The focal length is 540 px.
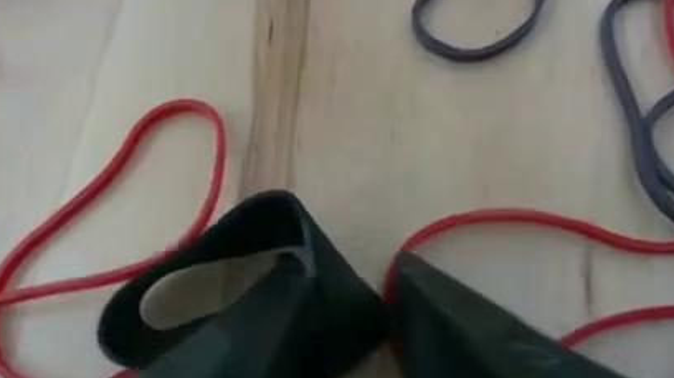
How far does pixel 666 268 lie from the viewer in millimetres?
111

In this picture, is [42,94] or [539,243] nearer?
[539,243]

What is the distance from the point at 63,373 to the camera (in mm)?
109

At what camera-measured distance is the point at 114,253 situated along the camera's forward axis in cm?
11.8

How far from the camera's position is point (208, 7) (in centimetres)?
14.3

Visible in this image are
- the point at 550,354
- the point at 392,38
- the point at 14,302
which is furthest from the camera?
the point at 392,38

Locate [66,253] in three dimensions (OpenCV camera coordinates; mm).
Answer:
(-62, 15, 119)

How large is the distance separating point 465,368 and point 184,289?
6.3 centimetres

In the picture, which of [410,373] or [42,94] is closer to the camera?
[410,373]

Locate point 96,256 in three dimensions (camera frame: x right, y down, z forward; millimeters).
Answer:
(-55, 15, 118)

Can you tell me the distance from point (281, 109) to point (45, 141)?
0.06m

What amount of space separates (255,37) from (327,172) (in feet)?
0.14

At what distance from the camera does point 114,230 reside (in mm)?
121

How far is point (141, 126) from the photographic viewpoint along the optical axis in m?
0.13

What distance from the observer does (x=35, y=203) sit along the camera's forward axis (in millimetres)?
124

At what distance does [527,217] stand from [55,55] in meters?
0.13

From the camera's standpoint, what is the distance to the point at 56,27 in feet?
0.47

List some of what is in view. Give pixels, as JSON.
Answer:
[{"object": "black band", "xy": [217, 269]}, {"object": "red band", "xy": [81, 253]}]
